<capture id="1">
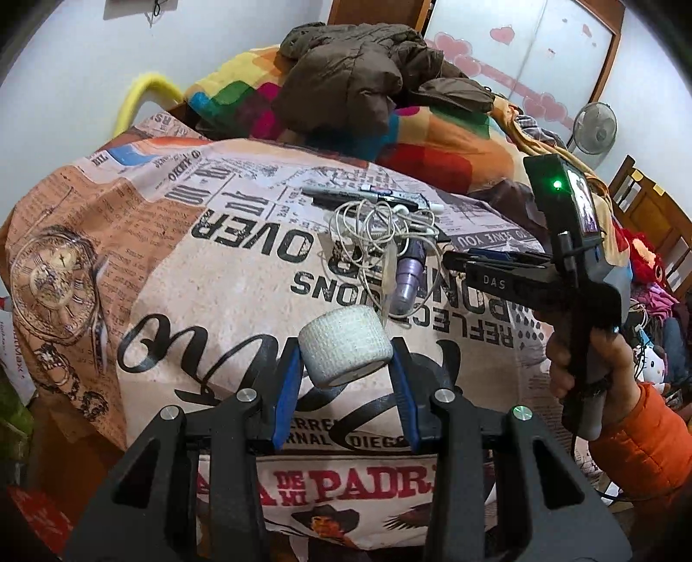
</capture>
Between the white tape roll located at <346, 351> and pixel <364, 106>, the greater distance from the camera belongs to pixel <364, 106>.
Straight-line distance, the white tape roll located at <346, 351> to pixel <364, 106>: 35 cm.
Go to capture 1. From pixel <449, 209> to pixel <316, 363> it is 30 cm.
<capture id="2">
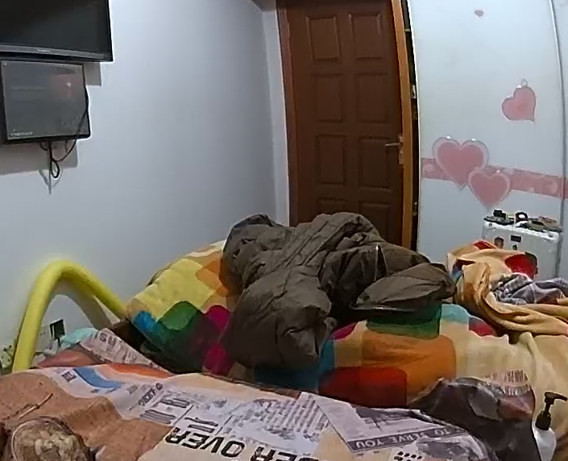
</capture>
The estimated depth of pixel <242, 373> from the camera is 99 cm.
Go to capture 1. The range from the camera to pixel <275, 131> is 47 cm.
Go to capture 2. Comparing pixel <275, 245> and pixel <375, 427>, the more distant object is pixel <275, 245>.
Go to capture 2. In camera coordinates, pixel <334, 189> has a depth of 334 cm.
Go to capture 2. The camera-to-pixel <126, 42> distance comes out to 200 cm.
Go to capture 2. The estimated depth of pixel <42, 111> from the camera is 148 cm.
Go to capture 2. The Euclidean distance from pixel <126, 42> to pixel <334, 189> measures 174 cm.
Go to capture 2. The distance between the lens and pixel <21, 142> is 142 cm.
